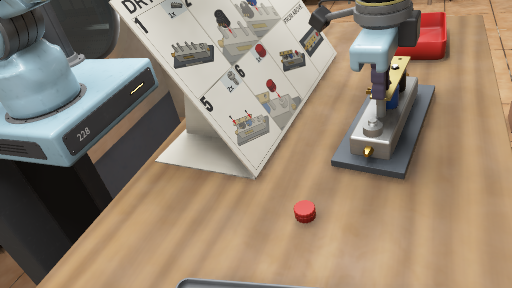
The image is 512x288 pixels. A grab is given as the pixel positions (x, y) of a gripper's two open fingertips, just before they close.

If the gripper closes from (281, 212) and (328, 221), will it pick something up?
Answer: Yes

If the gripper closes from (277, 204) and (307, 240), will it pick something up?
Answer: No

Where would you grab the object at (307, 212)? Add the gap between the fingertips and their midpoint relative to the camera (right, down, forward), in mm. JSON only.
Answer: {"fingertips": [[286, 217], [324, 211]], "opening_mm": 47, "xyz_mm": [62, 89, 481]}

